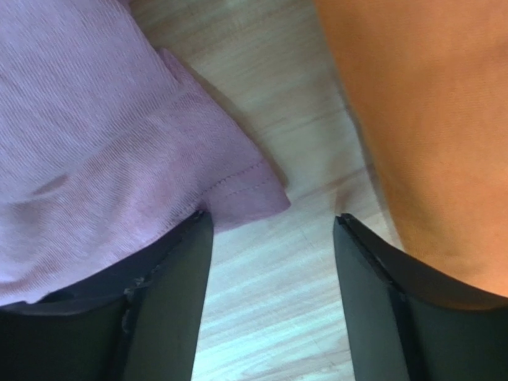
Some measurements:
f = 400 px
Could you check if the pink cloth @ (60, 144) is to the left or right of the orange t-shirt @ (503, 48) in this image?
1) left
2) right
1
In the image, should the orange t-shirt @ (503, 48) move up or down to reach the pink cloth @ (60, 144)?
1) down
2) up
1
